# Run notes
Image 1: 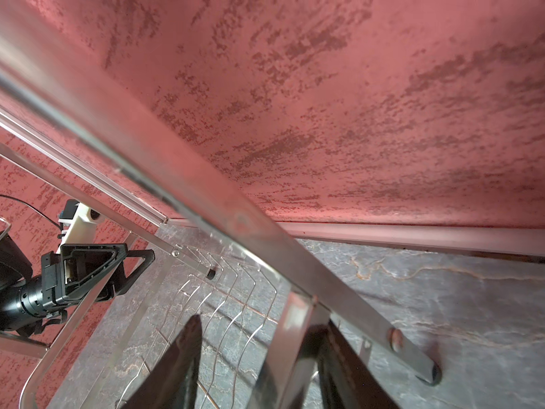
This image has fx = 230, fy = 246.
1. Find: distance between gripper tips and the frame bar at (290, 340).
0.019 m
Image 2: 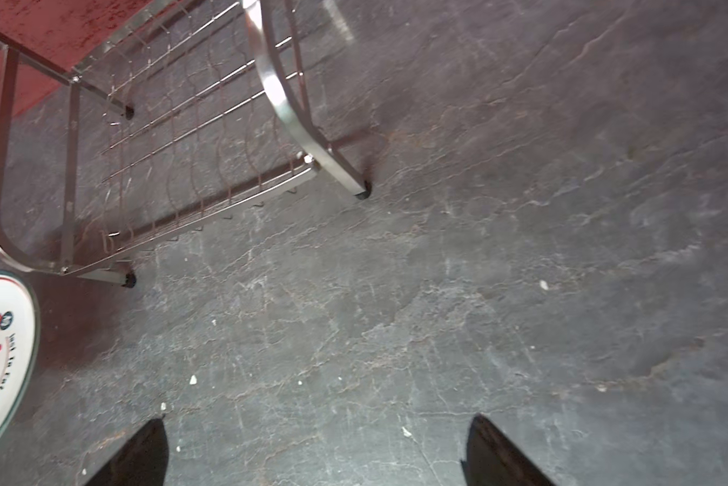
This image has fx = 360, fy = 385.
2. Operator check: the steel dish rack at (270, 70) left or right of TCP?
Left
